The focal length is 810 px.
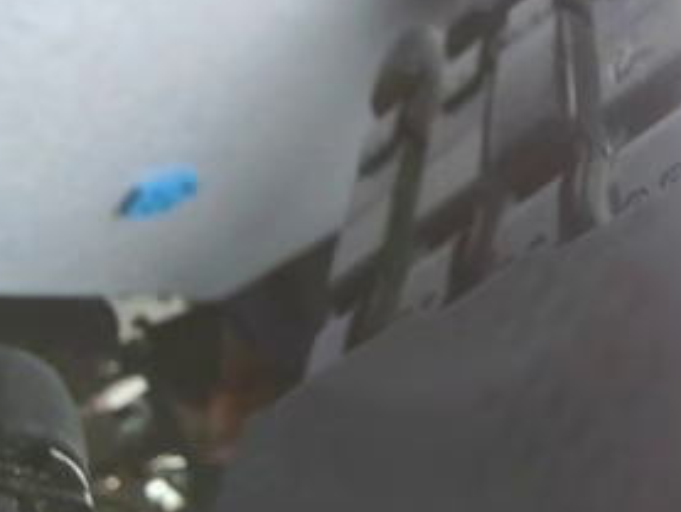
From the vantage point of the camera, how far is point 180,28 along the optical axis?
1.185 ft

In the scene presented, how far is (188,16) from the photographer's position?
35.4 centimetres

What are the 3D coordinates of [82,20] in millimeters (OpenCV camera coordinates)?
(-101, -93, 321)

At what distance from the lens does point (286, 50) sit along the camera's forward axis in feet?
1.425

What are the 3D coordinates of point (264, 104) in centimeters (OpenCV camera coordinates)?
(-4.6, -9.2, 49.1)

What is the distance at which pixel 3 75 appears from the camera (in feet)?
1.076

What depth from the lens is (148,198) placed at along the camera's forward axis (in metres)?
0.536

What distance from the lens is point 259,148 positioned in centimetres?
55.6

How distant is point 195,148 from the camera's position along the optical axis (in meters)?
0.499

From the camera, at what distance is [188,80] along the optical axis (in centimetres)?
41.1

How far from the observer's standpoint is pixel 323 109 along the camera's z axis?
1.797 feet

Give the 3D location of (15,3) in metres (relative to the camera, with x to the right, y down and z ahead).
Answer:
(-0.115, -0.090, 0.290)
